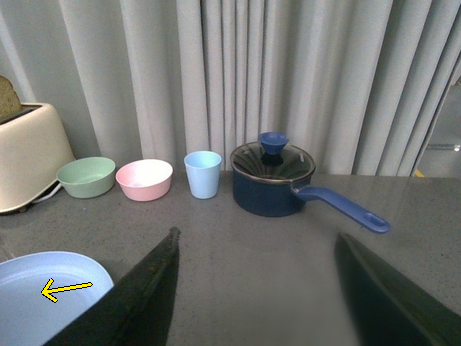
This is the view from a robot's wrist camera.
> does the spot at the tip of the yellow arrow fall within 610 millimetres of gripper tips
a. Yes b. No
a
